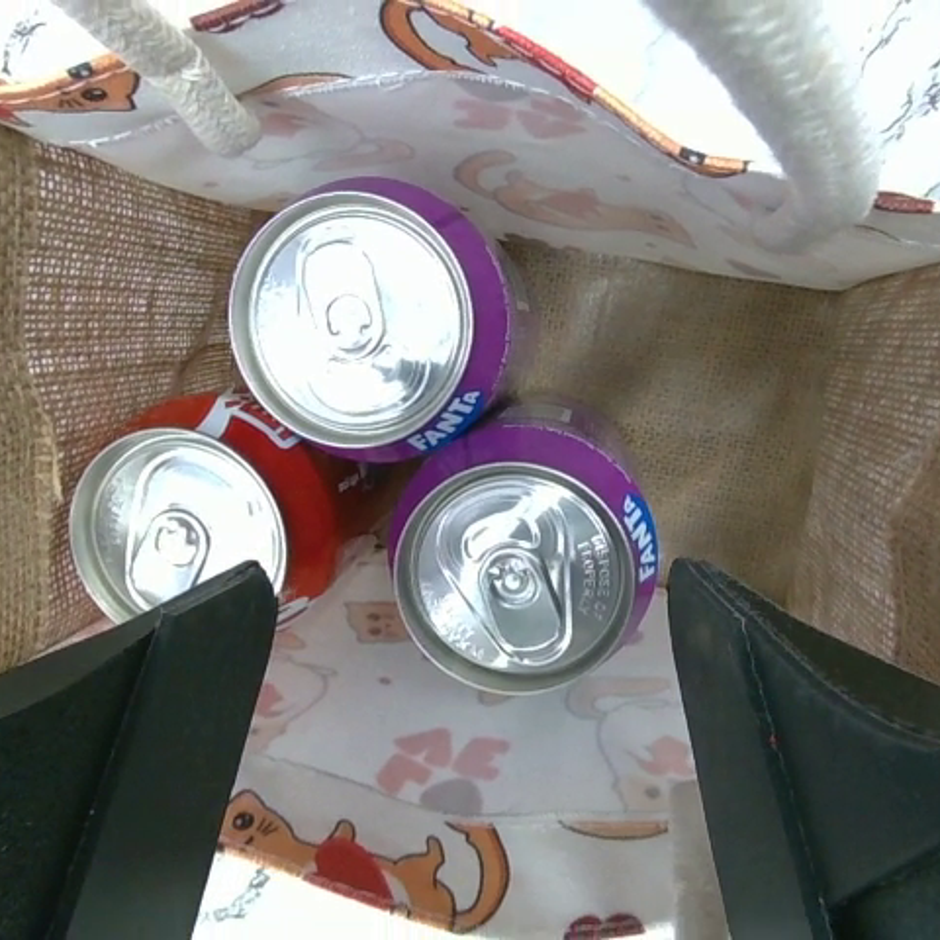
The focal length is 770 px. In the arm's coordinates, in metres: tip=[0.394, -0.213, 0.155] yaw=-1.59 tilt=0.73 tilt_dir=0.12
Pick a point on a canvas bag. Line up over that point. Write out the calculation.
Canvas bag: at (841, 445)
Spot straight below the gripper: (485, 549)
Error right in the picture ≈ 0.086 m
Error up in the picture ≈ 0.021 m
Picture right, in the arm's axes = (cos(yaw), sin(yaw)) = (cos(-1.59), sin(-1.59)) = (-0.019, -1.000)
Picture up, in the arm's axes = (-sin(yaw), cos(yaw)) = (1.000, -0.019)
Move = error right × picture right + error up × picture up = 0.086 × (-0.019, -1.000) + 0.021 × (1.000, -0.019) = (0.019, -0.086) m
New position = tip + move = (0.394, -0.213) + (0.019, -0.086) = (0.413, -0.299) m
Distance to move = √(0.019² + (-0.086)²) = 0.088 m
Lined up already (within 0.02 m)? 0.088 ≥ 0.02, so no
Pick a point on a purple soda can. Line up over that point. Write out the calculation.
Purple soda can: at (375, 308)
Spot straight below the gripper: (485, 549)
Error right in the picture ≈ -0.023 m
Error up in the picture ≈ 0.053 m
Picture right, in the arm's axes = (cos(yaw), sin(yaw)) = (cos(-1.59), sin(-1.59)) = (-0.019, -1.000)
Picture up, in the arm's axes = (-sin(yaw), cos(yaw)) = (1.000, -0.019)
Move = error right × picture right + error up × picture up = -0.023 × (-0.019, -1.000) + 0.053 × (1.000, -0.019) = (0.053, 0.022) m
New position = tip + move = (0.394, -0.213) + (0.053, 0.022) = (0.447, -0.191) m
Distance to move = √(0.053² + 0.022²) = 0.057 m
Lined up already (within 0.02 m)? 0.057 ≥ 0.02, so no
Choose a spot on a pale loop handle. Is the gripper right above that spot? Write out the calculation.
Pale loop handle: at (196, 106)
Spot straight below the gripper: (485, 549)
Error right in the picture ≈ -0.046 m
Error up in the picture ≈ 0.086 m
Picture right, in the arm's axes = (cos(yaw), sin(yaw)) = (cos(-1.59), sin(-1.59)) = (-0.019, -1.000)
Picture up, in the arm's axes = (-sin(yaw), cos(yaw)) = (1.000, -0.019)
Move = error right × picture right + error up × picture up = -0.046 × (-0.019, -1.000) + 0.086 × (1.000, -0.019) = (0.087, 0.044) m
New position = tip + move = (0.394, -0.213) + (0.087, 0.044) = (0.481, -0.169) m
Distance to move = √(0.087² + 0.044²) = 0.097 m
Lined up (within 0.02 m)? 0.097 ≥ 0.02, so no
